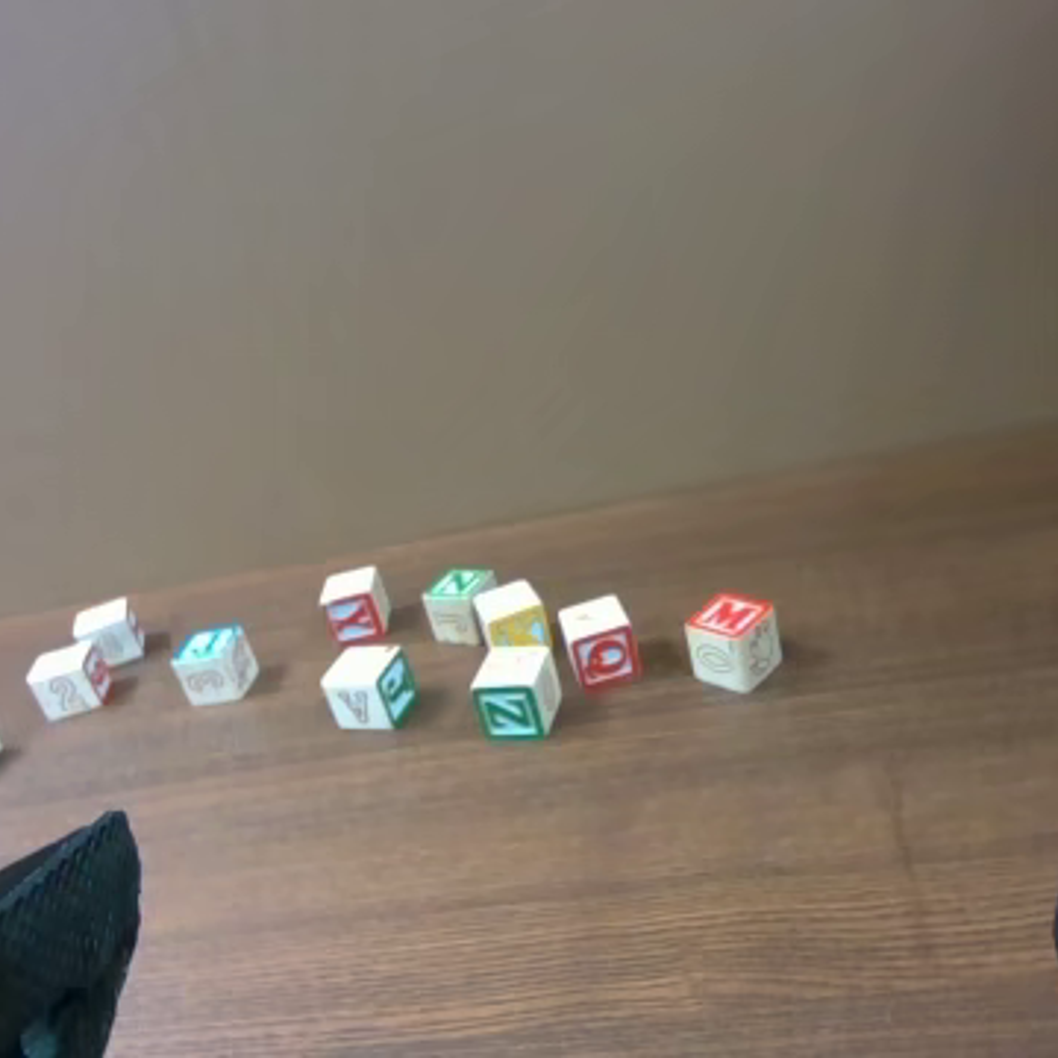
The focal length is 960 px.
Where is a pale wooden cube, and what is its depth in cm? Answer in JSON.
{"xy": [213, 662], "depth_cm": 49.2}
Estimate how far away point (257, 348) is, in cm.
59.4
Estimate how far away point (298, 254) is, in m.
0.567
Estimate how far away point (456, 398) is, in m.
0.603
